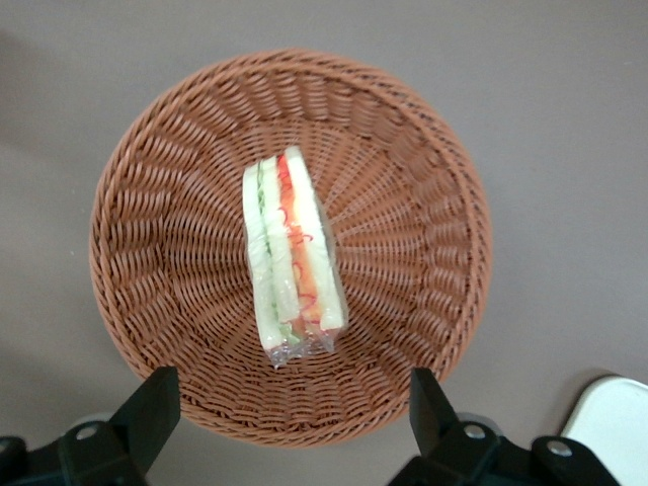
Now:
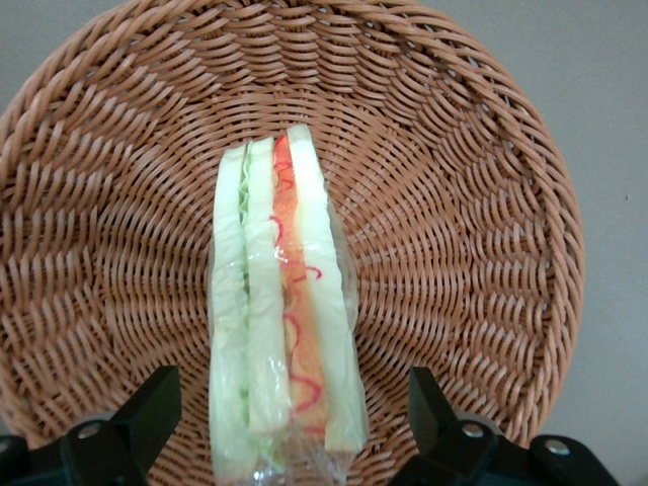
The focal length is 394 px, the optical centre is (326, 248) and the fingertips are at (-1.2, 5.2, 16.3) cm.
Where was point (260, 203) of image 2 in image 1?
[272, 200]
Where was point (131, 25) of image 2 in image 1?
[181, 99]
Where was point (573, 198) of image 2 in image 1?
[476, 177]
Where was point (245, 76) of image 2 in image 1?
[253, 116]
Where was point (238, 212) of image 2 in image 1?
[258, 207]
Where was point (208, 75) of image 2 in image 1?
[228, 119]
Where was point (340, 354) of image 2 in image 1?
[325, 278]
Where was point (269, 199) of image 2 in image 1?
[277, 197]
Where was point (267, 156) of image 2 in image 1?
[273, 169]
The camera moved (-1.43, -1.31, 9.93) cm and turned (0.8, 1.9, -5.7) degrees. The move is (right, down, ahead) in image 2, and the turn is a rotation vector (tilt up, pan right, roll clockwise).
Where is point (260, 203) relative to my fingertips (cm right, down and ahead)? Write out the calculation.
Same point in image 1: (272, 200)
Lens distortion: small
With the camera's turn undone = (272, 200) rotated by (-0.8, -1.9, 5.7) degrees = (264, 200)
Shift in x = 264 - 260 = 4 px, too small to triangulate
Depth ≈ 14.9 cm
Right of the camera = (x - centre x) × depth / focal length = (260 - 326) × 14.9 / 394 = -2.5 cm
Down from the camera = (y - centre y) × depth / focal length = (203 - 248) × 14.9 / 394 = -1.7 cm
Offset = (right, down, depth) - fingertips = (-2.5, -1.7, 14.9) - (-1.2, 5.2, 16.3) = (-1.3, -6.9, -1.4) cm
Between the fingers? no
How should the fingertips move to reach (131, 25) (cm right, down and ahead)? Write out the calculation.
Same point in image 1: (181, 99)
Lens distortion: small
With the camera's turn undone = (181, 99) rotated by (-0.8, -1.9, 5.7) degrees = (182, 89)
Shift in y = 89 - 25 = 64 px
Pixels from centre = 89 - 248 = -159 px
Depth = (focal length × move down - pixels from centre × move ahead) / shift = (394 × (-1.31) - (-159) × 9.93) / 64 = (-516.14 - (-1578.87)) / 64 = 1062.73 / 64 = 16.6 cm
Right of the camera = (x - centre x) × depth / focal length = (131 - 326) × 16.6 / 394 = -8.2 cm
Down from the camera = (y - centre y) × depth / focal length = (25 - 248) × 16.6 / 394 = -9.4 cm
Offset = (right, down, depth) - fingertips = (-8.2, -9.4, 16.6) - (-1.2, 5.2, 16.3) = (-7.0, -14.6, 0.3) cm
Between the fingers? no
